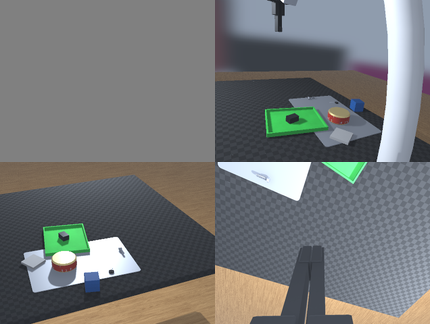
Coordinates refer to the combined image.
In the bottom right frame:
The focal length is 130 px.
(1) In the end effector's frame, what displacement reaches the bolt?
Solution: Left by 151mm, up by 49mm, forward by 301mm
